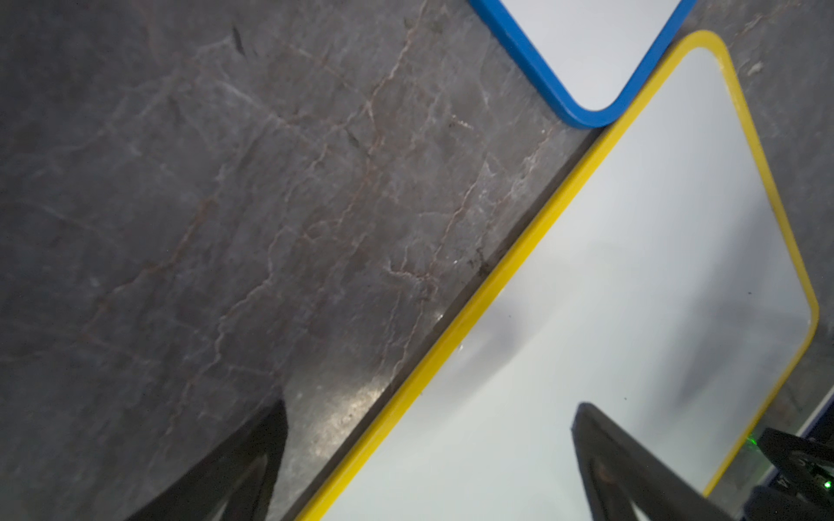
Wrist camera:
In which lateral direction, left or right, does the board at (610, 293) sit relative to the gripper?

Right.

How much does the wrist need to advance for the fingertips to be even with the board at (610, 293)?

1.7 inches.

